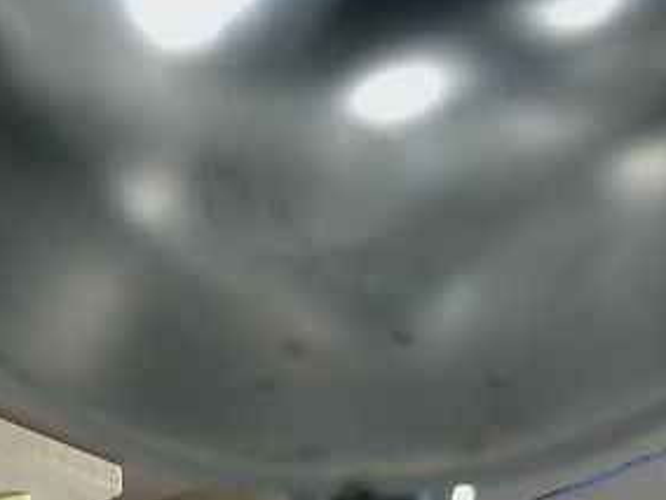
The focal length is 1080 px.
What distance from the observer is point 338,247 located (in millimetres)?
137

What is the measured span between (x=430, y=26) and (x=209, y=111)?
0.034 m

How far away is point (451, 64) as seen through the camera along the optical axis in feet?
0.506

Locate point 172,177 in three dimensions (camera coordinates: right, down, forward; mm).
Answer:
(-20, -9, 132)

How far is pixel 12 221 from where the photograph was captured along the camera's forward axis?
10.9 cm

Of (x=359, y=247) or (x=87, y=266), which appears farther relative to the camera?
(x=359, y=247)

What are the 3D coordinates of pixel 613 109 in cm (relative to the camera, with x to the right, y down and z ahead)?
(3.5, -1.8, 13.9)

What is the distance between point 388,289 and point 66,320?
0.112 ft

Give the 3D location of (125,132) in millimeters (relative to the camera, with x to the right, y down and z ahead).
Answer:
(-25, -14, 127)

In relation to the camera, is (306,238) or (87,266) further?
(306,238)

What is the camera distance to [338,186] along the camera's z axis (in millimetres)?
146

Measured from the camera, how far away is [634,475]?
718 mm

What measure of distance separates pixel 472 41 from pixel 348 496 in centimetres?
7.7

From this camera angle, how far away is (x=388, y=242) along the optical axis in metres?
0.135

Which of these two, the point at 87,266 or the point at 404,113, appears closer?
the point at 87,266

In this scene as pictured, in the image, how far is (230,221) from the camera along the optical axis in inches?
5.05

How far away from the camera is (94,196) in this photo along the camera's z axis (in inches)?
4.42

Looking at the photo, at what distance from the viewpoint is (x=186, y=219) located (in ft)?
0.386

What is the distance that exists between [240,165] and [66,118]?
0.033 m

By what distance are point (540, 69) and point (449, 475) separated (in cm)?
6.5

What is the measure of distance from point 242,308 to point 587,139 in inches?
2.17
